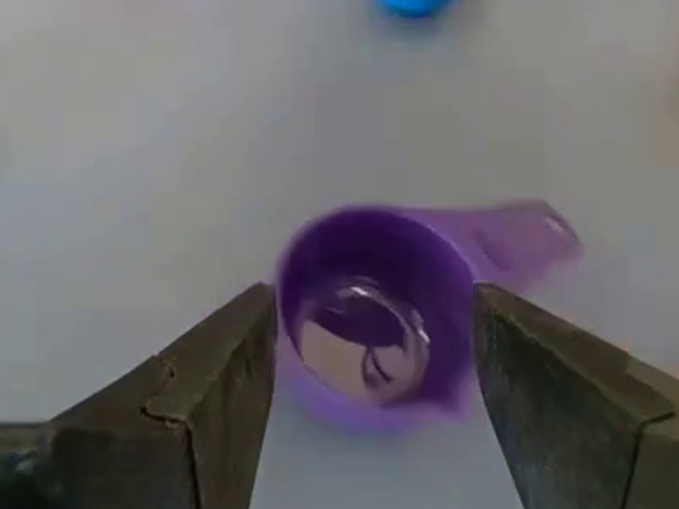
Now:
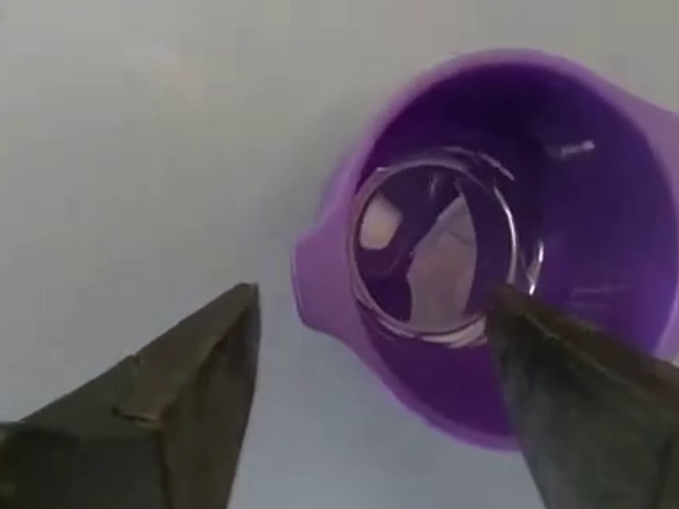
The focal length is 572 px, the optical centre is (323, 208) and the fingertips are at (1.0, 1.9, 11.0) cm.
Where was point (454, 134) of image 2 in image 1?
[337, 266]
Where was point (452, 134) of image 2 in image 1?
[336, 266]
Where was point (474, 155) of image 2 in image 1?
[355, 280]
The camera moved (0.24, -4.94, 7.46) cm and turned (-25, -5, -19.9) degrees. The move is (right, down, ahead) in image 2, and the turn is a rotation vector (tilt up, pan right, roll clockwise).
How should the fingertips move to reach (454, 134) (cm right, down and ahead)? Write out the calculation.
Same point in image 1: (337, 266)
Lens distortion: small
Corrected for the turn = (337, 266) rotated by (25, 5, 19.9) degrees = (412, 24)
Parallax in y = 24 - 134 = -110 px
Pixels from centre = 24 - 208 = -184 px
Depth = (focal length * move down - pixels from centre * move ahead) / parallax = (572 * (-4.94) - (-184) * 7.46) / (-110) = (-2825.68 - (-1372.64)) / (-110) = -1453.04 / (-110) = 13.2 cm
Right of the camera = (x - centre x) * depth / focal length = (454 - 323) * 13.2 / 572 = 3.0 cm
Down from the camera = (y - centre y) * depth / focal length = (134 - 208) * 13.2 / 572 = -1.7 cm
Offset = (right, down, depth) - fingertips = (3.0, -1.7, 13.2) - (1.0, 1.9, 11.0) = (2.0, -3.6, 2.2) cm
Between the fingers? no
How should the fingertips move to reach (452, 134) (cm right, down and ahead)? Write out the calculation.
Same point in image 1: (336, 266)
Lens distortion: small
Corrected for the turn = (336, 266) rotated by (25, 5, 19.9) degrees = (411, 24)
Parallax in y = 24 - 134 = -110 px
Pixels from centre = 24 - 208 = -184 px
Depth = (focal length * move down - pixels from centre * move ahead) / parallax = (572 * (-4.94) - (-184) * 7.46) / (-110) = (-2825.68 - (-1372.64)) / (-110) = -1453.04 / (-110) = 13.2 cm
Right of the camera = (x - centre x) * depth / focal length = (452 - 323) * 13.2 / 572 = 3.0 cm
Down from the camera = (y - centre y) * depth / focal length = (134 - 208) * 13.2 / 572 = -1.7 cm
Offset = (right, down, depth) - fingertips = (3.0, -1.7, 13.2) - (1.0, 1.9, 11.0) = (2.0, -3.6, 2.2) cm
Between the fingers? no
